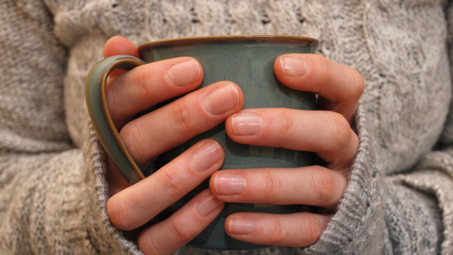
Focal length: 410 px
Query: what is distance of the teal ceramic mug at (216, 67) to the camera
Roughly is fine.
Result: roughly 21 centimeters
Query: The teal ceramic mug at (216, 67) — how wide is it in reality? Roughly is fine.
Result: roughly 12 centimeters
